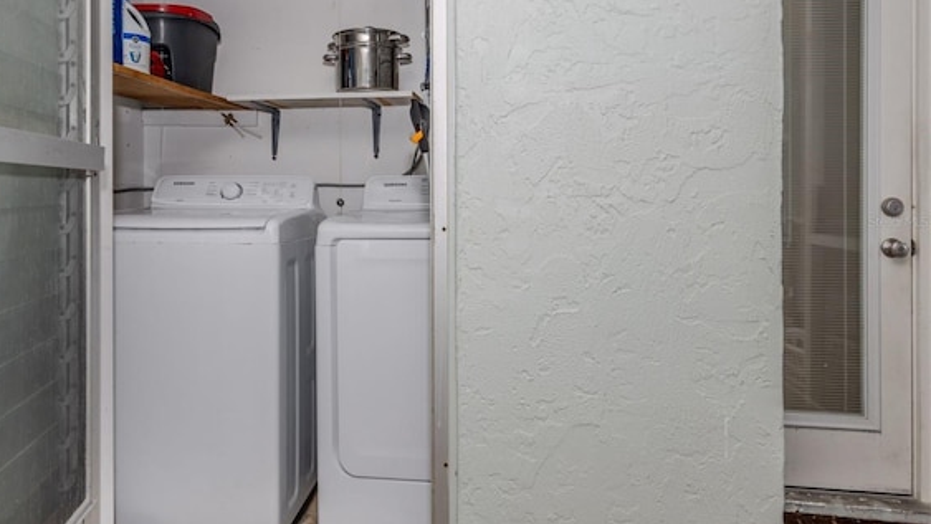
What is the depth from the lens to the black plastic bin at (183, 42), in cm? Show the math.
Edges: (182, 4), (182, 85)
True size parallel to the image plane: about 26.7 cm
Size in pixels = 85 - 4 = 81 px
Focal length: about 670 px
Depth = focal length * true size / size in pixels = 670 * 26.7 / 81 = 220.9 cm
